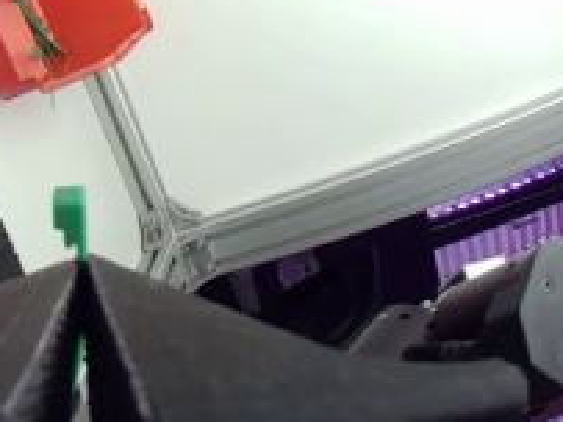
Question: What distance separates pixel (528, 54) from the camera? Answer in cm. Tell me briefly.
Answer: Roughly 82.5 cm.

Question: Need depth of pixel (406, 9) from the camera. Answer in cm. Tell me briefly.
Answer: Around 79.9 cm.

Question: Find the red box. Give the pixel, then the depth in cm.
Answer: (62, 1), 65.5 cm

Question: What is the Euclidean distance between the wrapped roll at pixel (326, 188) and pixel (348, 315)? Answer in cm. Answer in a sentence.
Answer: This image doesn't seem to have a wrapped roll in it.

